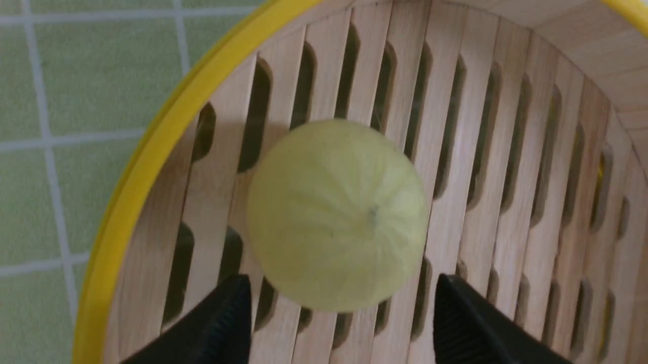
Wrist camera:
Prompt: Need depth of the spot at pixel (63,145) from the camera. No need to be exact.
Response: ~162 millimetres

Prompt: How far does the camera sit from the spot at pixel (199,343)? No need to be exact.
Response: ~85 millimetres

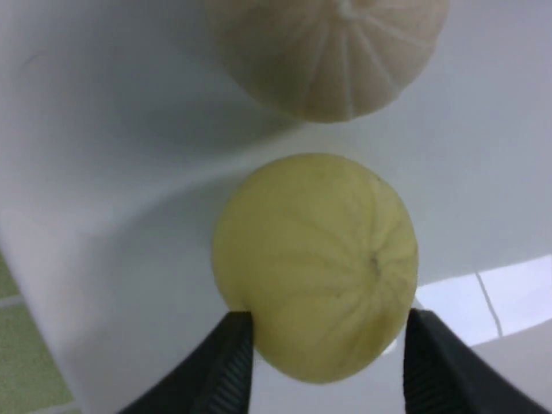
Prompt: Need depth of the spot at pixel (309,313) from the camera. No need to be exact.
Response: ~106 millimetres

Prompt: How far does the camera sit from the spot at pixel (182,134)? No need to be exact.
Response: ~138 millimetres

